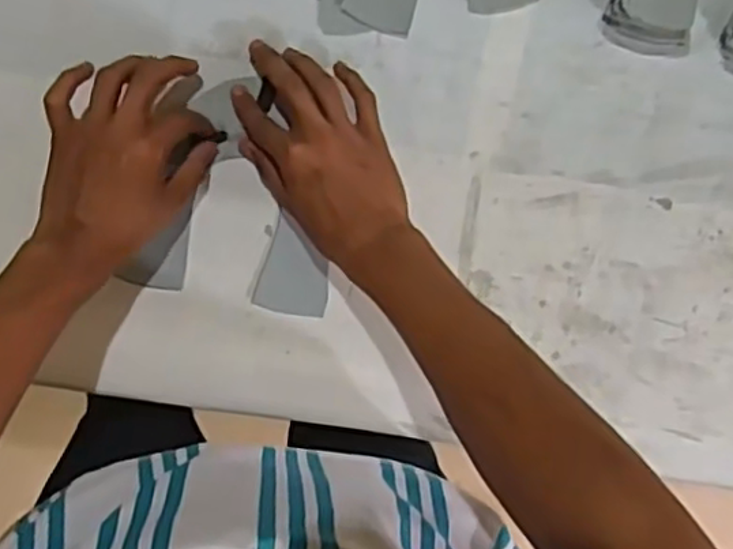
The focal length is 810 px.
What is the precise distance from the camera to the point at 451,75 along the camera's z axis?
580 mm

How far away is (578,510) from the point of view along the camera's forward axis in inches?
13.93

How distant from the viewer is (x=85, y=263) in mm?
477

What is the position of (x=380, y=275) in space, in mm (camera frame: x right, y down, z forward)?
(8, 0, 495)

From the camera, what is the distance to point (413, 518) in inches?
18.70

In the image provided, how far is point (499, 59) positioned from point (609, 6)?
0.085 m

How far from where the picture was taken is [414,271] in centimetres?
48.4

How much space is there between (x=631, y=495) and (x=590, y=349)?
296mm

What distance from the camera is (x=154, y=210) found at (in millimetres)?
506

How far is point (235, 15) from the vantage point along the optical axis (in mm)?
555

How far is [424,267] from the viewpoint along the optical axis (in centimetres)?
48.4

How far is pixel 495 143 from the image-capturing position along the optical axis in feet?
1.952

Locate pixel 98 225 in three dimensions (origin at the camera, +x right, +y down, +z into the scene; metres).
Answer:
(-0.163, -0.031, 0.480)

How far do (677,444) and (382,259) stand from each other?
31.3cm

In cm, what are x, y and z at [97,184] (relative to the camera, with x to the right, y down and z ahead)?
(-16.5, -5.6, 48.4)

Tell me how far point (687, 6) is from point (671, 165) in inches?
4.59
